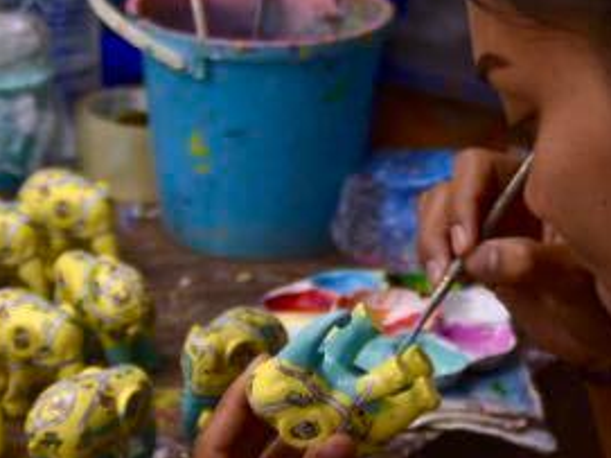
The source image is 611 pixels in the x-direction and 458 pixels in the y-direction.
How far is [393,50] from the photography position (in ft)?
7.54

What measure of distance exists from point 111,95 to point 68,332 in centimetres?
64

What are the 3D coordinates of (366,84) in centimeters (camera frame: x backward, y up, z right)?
(-176, 14, 6)

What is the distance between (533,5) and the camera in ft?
2.93

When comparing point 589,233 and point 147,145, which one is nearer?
point 589,233

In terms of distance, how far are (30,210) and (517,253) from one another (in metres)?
0.56

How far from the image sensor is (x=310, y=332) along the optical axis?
1.15 m

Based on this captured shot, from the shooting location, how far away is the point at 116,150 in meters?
1.89

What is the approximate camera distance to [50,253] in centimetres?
159

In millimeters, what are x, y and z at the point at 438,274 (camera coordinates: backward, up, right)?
(-1291, -32, 96)

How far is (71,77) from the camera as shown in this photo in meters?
2.04

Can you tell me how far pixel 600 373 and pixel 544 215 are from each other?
365 mm

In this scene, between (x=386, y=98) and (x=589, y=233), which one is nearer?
(x=589, y=233)

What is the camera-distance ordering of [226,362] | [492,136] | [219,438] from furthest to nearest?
[492,136] > [226,362] > [219,438]

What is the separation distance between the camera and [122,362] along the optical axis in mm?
1485

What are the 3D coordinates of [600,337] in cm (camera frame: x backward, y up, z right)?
(-126, -8, 21)

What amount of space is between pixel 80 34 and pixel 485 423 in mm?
826

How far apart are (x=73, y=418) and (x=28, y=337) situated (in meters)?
0.14

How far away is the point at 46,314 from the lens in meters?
1.38

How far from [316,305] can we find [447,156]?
0.33 m

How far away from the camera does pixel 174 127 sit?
1.74 meters

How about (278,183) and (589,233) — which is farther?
(278,183)

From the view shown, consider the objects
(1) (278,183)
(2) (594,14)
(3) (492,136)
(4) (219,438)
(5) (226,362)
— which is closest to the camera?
(2) (594,14)
